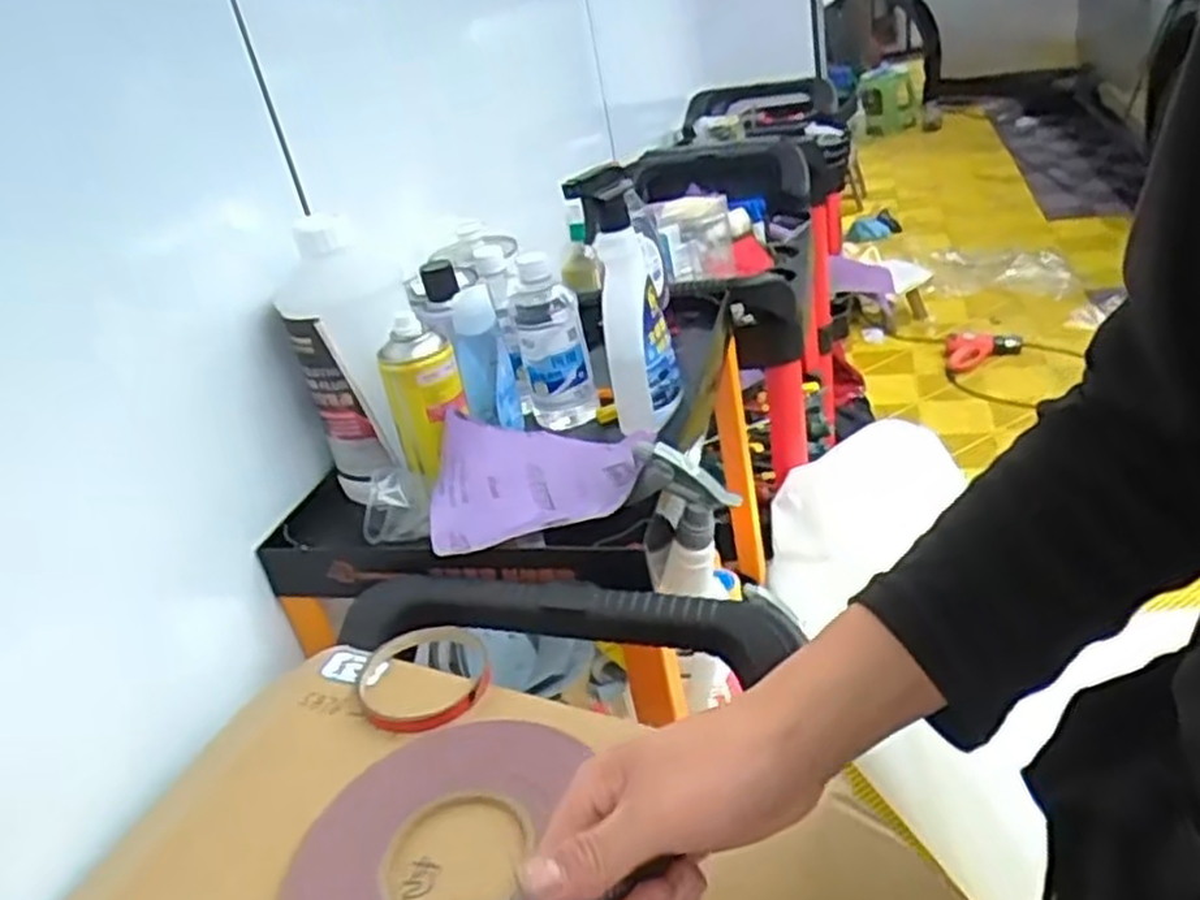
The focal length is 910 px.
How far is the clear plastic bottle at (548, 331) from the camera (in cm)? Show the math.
Opposite edges: (531, 252), (571, 430)
True size ~ 19.0 cm
Apparent size = sqrt((571 - 531)**2 + (430 - 252)**2) = 182 px
Distance from the camera = focal length * true size / apparent size = 910 * 19.0 / 182 = 95.0 cm
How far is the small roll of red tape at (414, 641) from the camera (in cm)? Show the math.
Opposite edges: (355, 681), (490, 681)
True size ~ 9.1 cm
Apparent size = 490 - 355 = 135 px
Distance from the camera = focal length * true size / apparent size = 910 * 9.1 / 135 = 61.3 cm
